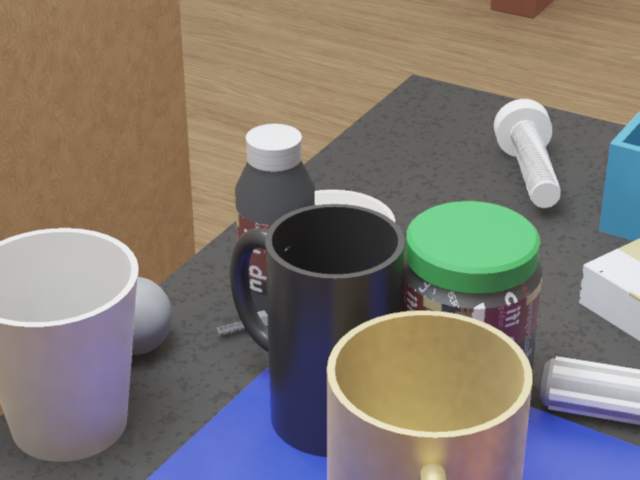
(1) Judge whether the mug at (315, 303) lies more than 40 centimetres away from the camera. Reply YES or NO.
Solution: YES
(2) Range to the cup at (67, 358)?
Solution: That's 62.0 centimetres.
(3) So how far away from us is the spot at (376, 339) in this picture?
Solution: Looks like 59.9 centimetres.
